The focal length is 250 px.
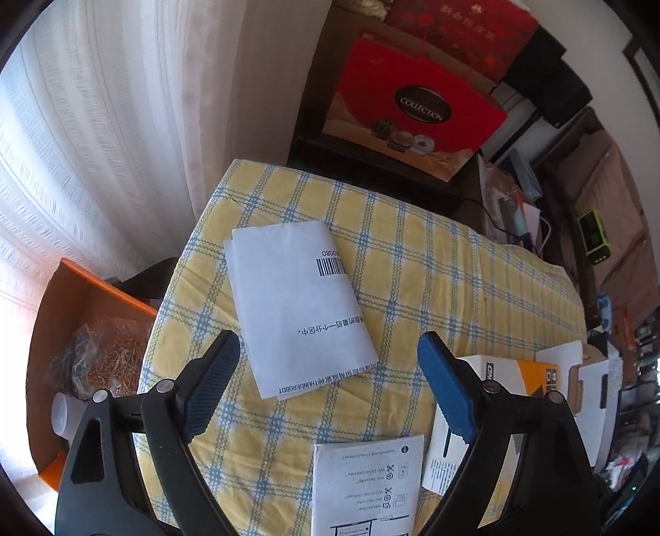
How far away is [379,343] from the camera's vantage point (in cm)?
16.5

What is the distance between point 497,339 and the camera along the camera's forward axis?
0.197m

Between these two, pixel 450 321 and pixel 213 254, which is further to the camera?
pixel 450 321

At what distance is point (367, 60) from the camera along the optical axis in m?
0.322

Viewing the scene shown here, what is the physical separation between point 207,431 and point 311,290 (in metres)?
0.111

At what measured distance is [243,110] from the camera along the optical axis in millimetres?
245

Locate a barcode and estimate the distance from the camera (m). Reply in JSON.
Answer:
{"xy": [331, 266], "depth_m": 0.167}

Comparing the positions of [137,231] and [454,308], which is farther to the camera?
[137,231]

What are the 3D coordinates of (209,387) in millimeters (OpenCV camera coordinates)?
(-42, 43, 75)

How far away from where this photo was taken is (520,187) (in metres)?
0.707

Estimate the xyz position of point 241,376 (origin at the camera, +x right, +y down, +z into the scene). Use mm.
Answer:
(-51, 64, 133)

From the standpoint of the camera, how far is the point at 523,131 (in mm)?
609

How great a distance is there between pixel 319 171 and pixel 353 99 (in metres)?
0.177

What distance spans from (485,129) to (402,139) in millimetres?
184

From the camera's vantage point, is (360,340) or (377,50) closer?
(360,340)

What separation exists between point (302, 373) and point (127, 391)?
231 mm

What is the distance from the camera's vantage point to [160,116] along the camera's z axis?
16.4 centimetres

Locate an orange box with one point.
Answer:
[70, 289]

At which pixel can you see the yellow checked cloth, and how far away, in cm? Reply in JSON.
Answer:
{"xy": [433, 264], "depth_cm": 20.3}

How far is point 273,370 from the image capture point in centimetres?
13.6
